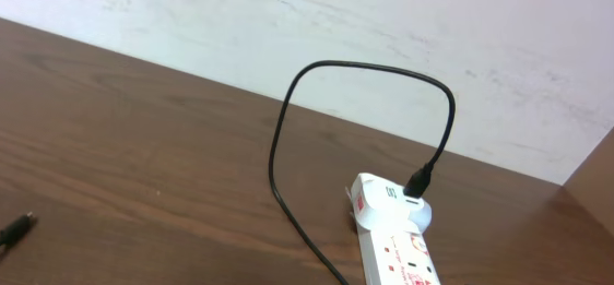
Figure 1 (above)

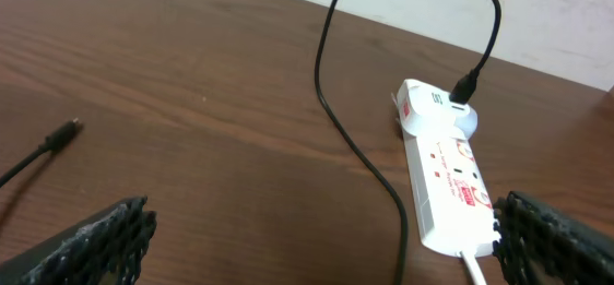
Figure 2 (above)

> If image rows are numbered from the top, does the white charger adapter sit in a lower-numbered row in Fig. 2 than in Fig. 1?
yes
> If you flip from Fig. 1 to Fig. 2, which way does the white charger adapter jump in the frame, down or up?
up
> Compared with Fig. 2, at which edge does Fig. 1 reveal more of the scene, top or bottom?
top
